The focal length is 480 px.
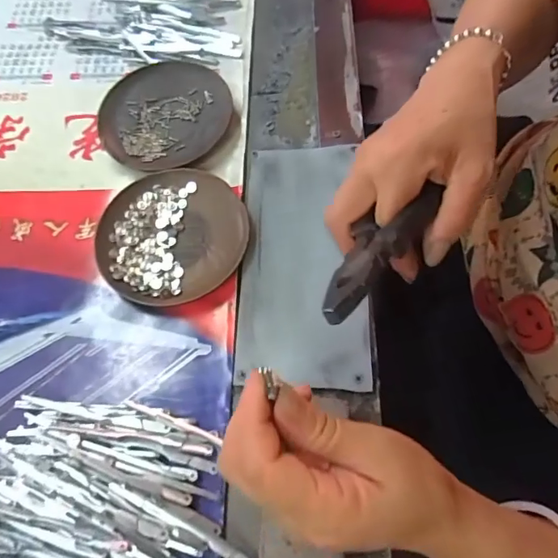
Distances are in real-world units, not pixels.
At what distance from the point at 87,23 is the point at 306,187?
29.8 centimetres

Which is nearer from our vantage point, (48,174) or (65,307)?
(65,307)

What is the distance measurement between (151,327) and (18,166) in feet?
0.663

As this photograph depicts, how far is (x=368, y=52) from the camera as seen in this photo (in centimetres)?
113.6

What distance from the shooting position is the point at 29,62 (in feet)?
1.540

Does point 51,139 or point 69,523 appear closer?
point 69,523

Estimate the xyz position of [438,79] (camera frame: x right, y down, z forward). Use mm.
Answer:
(99, -123, 294)

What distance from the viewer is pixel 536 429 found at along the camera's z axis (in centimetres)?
57.7

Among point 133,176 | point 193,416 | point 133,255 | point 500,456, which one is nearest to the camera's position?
point 193,416

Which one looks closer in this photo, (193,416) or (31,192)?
(193,416)

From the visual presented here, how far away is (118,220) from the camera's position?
1.239 ft

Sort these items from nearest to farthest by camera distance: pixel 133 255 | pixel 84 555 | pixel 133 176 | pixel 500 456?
pixel 84 555 < pixel 133 255 < pixel 133 176 < pixel 500 456

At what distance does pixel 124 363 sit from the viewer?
34.2cm

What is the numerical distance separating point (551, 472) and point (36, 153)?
632 millimetres

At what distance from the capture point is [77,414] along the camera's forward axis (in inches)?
12.57

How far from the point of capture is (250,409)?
0.205 m

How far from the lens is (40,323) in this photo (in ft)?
1.166

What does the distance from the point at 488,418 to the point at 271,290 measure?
1.335 ft

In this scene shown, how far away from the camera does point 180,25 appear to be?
0.463 meters

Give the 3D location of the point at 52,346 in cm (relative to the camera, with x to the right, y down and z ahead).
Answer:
(-16.7, 5.0, 35.0)

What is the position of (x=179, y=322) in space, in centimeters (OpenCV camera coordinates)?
(-7.4, 3.2, 35.4)

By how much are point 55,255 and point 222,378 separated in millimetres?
175

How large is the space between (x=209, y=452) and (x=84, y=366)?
4.42 inches
